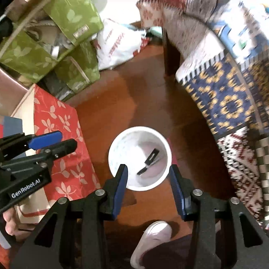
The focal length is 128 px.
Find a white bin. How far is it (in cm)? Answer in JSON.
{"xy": [117, 144], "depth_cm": 39.1}
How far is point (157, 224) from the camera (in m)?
0.438
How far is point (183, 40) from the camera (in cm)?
23.1
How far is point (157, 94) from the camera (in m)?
0.600
